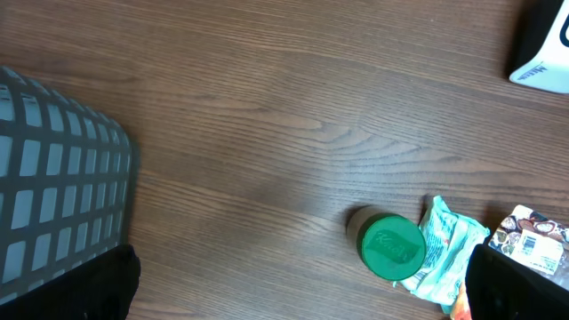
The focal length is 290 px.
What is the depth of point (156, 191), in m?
0.387
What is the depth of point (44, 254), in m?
0.223
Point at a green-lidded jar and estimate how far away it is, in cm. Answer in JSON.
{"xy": [386, 238], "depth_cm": 29.3}
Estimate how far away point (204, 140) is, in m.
0.388
